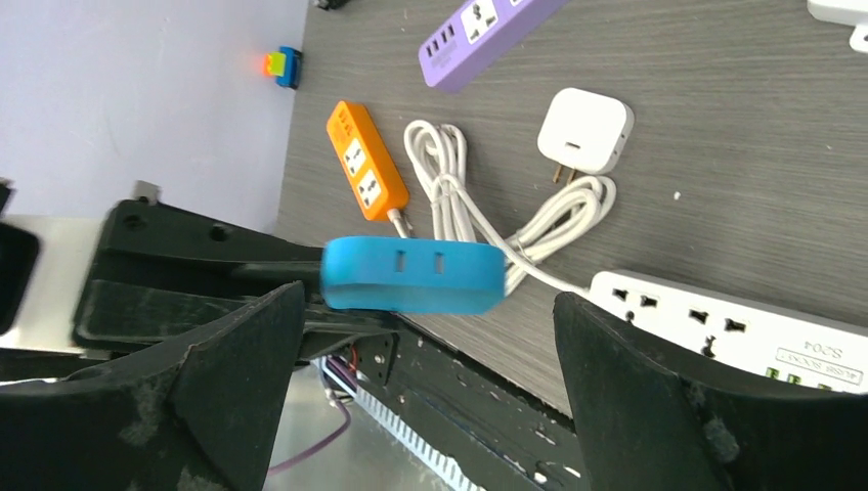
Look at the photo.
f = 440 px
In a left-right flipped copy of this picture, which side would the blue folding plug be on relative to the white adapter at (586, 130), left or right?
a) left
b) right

b

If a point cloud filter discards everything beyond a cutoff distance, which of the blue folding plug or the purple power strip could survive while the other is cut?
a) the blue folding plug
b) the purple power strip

a

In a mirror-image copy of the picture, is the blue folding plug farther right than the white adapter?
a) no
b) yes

b

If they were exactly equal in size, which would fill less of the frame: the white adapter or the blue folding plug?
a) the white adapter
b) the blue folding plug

a

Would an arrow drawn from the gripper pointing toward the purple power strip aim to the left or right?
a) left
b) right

b

